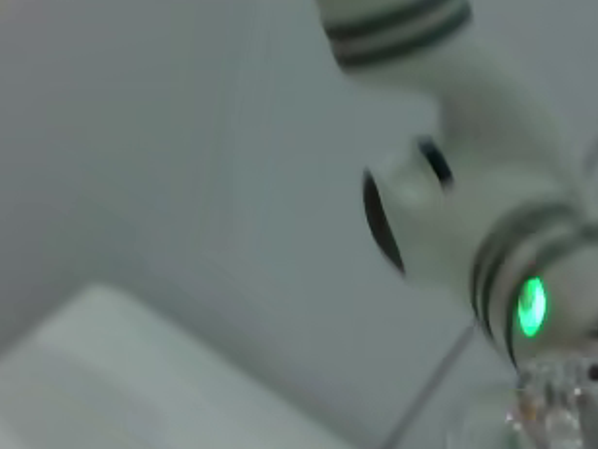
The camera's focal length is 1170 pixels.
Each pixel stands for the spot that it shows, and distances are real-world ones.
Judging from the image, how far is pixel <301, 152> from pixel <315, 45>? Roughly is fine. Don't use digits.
sixty-eight millimetres
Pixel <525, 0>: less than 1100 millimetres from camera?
yes
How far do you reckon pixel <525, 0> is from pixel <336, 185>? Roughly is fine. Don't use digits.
one hundred fifty-nine millimetres
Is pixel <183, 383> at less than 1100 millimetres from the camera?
yes
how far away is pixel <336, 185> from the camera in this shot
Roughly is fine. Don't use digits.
seven hundred twenty-eight millimetres
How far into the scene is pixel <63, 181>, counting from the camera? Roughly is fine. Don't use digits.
seven hundred thirty-two millimetres
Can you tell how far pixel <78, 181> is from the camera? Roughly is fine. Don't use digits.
seven hundred thirty-two millimetres
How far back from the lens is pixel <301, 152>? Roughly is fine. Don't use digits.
seven hundred twenty-three millimetres
